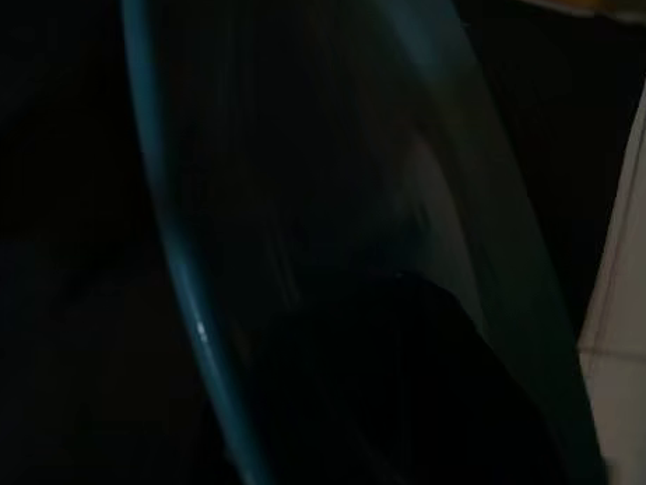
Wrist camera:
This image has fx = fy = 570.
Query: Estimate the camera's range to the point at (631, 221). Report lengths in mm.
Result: roughly 664 millimeters
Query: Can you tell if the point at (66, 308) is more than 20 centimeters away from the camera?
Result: yes
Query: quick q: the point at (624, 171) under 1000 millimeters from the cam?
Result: yes
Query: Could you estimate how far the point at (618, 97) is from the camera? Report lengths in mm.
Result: roughly 652 millimeters
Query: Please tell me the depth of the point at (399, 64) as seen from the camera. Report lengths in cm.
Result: roughly 16.4 centimeters
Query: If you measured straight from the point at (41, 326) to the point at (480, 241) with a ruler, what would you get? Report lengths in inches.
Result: roughly 21.5 inches
